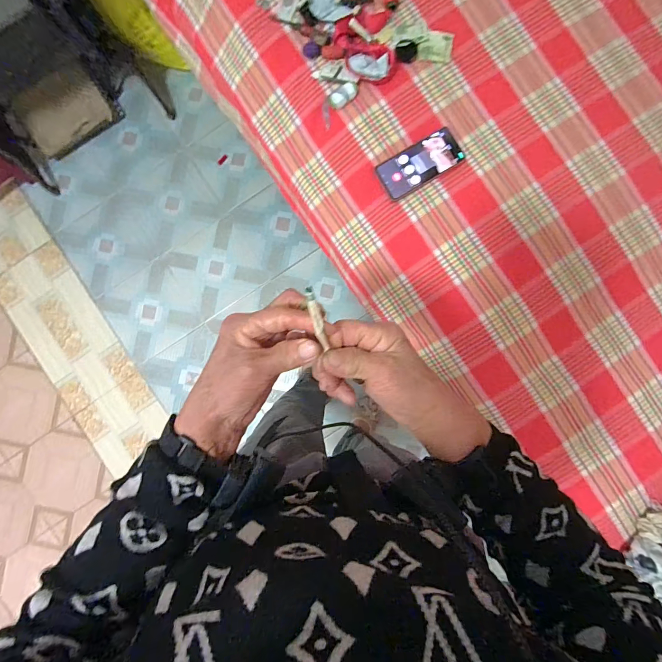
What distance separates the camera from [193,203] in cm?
135.9

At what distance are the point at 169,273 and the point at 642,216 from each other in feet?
4.584

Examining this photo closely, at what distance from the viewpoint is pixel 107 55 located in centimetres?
123.0

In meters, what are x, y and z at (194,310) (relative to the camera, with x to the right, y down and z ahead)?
(-0.529, -0.080, 1.342)

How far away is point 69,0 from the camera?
3.547 feet

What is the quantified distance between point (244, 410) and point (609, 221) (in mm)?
771

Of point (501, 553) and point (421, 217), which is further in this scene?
point (421, 217)

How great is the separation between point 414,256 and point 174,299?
3.331ft

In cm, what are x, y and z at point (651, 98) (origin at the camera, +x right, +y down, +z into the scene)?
(62.9, -45.7, 68.0)

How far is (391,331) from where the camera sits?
11.94 inches

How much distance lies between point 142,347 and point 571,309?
1.371 m

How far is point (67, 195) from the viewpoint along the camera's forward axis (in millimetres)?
1358

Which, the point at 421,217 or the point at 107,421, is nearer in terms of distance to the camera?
the point at 421,217

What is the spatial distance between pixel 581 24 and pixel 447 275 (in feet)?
1.836

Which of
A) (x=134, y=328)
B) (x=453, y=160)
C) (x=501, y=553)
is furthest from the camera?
(x=134, y=328)

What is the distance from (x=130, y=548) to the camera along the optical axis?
26.2 cm

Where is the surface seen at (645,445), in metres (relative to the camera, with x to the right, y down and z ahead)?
(0.619, 0.227, 0.682)

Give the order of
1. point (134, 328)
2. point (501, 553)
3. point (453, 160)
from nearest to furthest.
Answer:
point (501, 553) → point (453, 160) → point (134, 328)

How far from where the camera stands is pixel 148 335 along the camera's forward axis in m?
1.336

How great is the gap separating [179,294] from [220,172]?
19.85 inches

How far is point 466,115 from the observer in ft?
2.216

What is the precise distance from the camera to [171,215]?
1360mm

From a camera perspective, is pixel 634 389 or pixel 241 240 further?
pixel 241 240
